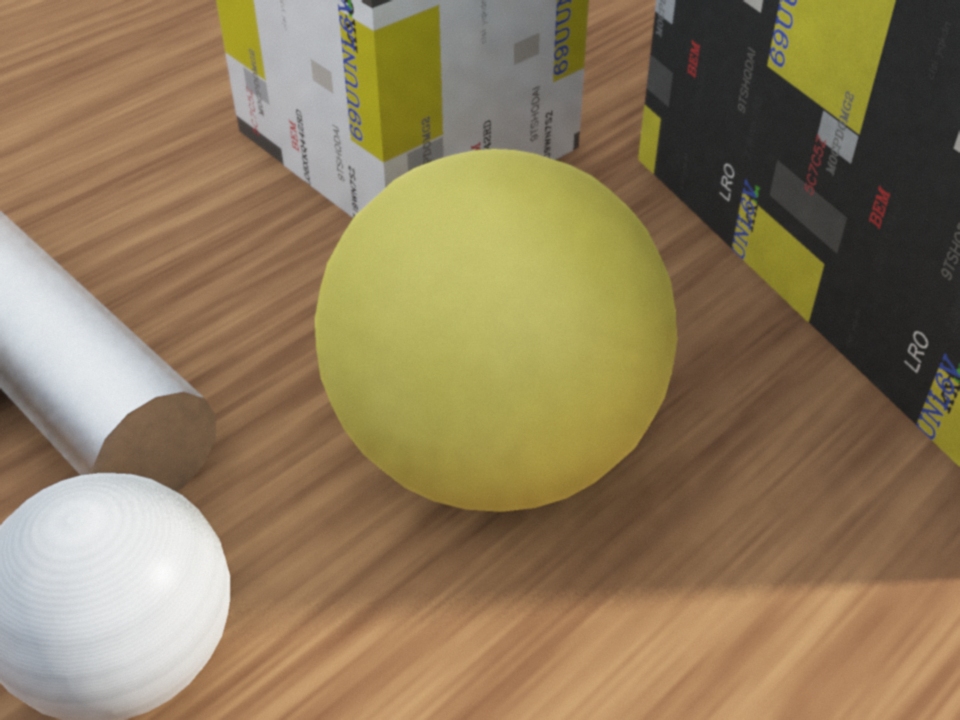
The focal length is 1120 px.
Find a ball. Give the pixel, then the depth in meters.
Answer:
(496, 330), 0.176 meters

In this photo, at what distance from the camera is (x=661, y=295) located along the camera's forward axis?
19.3 cm

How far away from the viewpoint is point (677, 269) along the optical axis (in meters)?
0.28

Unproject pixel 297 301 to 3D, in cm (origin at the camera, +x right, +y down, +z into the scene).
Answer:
(-4.3, -1.4, 26.7)

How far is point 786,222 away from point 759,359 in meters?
0.03

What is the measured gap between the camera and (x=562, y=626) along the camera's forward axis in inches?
7.97

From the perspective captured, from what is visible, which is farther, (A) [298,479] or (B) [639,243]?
(A) [298,479]

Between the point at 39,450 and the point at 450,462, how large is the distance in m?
0.10

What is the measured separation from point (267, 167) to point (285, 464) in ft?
0.35

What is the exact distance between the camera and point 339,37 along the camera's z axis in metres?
0.25

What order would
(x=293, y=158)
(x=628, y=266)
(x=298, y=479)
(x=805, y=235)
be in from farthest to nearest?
(x=293, y=158) > (x=805, y=235) > (x=298, y=479) > (x=628, y=266)

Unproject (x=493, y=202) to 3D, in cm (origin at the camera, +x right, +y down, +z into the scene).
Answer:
(0.2, -2.6, 18.3)

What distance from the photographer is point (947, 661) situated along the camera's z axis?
197 mm

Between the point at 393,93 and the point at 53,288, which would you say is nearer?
the point at 53,288

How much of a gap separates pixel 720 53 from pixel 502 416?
0.405ft

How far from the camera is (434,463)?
0.616 feet

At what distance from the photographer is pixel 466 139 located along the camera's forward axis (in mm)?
279

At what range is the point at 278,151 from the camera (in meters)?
0.30
